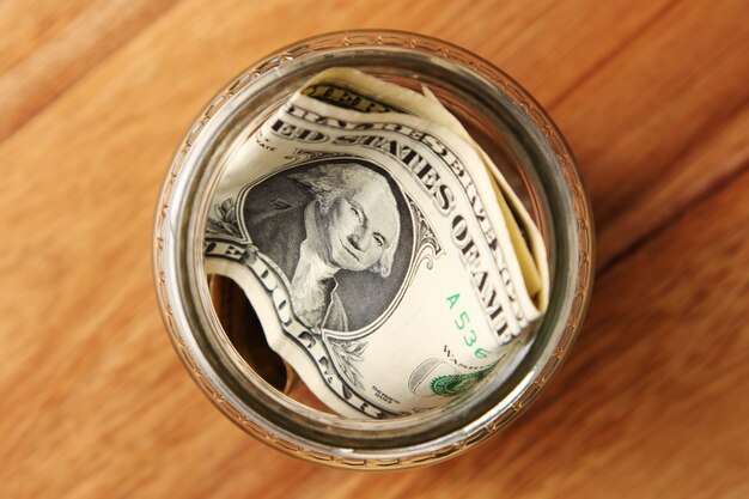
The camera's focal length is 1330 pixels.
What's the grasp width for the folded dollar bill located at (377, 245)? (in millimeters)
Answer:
~67 millimeters.
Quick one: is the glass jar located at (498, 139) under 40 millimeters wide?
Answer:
No.
